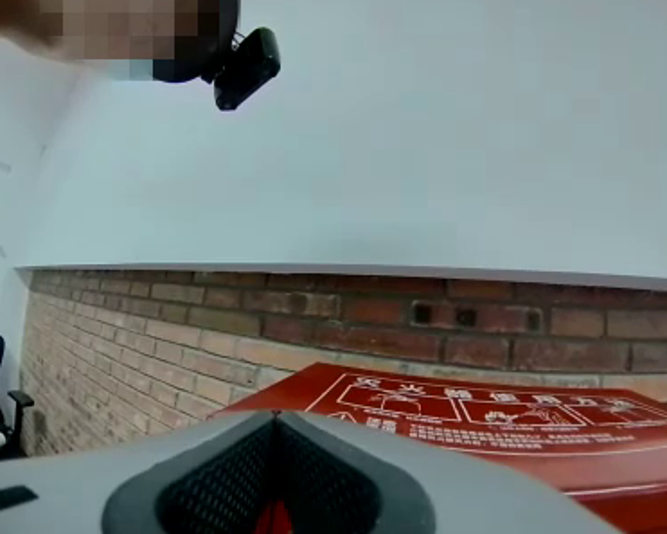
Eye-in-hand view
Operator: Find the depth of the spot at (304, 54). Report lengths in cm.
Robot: 50.0 cm
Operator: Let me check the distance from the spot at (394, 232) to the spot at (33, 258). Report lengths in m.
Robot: 1.665 m
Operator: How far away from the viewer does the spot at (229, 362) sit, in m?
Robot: 0.577 m
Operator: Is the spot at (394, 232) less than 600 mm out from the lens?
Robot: Yes
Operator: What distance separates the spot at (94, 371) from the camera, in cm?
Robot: 76.9 cm
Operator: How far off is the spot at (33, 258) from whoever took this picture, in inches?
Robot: 34.4 in
